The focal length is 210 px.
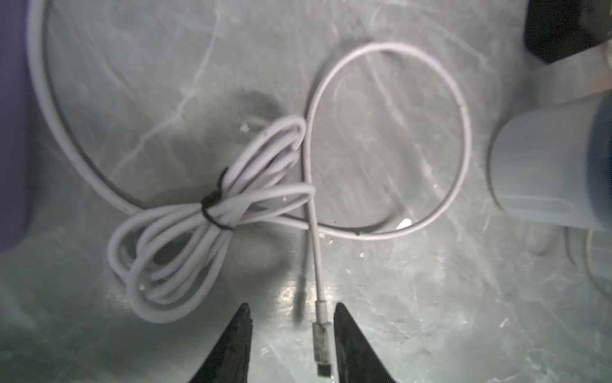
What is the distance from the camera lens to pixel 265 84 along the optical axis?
11.1 centimetres

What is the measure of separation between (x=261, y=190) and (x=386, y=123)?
0.098 metres

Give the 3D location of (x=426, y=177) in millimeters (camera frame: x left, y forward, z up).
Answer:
(-93, 152, 10)

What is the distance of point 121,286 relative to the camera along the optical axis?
9.3cm

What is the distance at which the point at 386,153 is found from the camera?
0.456 feet

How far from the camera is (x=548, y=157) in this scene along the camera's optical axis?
5.59 inches

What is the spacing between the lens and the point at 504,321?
0.188m

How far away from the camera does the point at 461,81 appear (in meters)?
0.160

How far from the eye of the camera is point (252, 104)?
109 millimetres

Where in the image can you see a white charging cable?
(215,206)

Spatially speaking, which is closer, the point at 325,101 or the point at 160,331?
the point at 160,331

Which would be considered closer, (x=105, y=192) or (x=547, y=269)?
(x=105, y=192)

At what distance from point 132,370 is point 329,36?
0.609ft

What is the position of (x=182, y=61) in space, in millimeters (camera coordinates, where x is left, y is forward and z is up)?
(52, 98, 57)

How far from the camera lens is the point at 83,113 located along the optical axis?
0.286 ft

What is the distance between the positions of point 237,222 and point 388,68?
129 mm

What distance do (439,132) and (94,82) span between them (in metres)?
0.198
